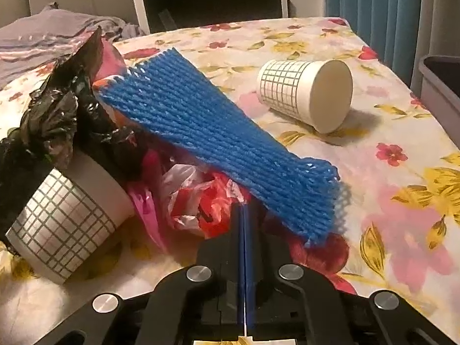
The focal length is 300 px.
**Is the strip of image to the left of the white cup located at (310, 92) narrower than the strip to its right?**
no

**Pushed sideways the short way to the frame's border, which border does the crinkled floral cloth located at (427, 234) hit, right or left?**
right

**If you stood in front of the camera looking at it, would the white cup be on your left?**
yes

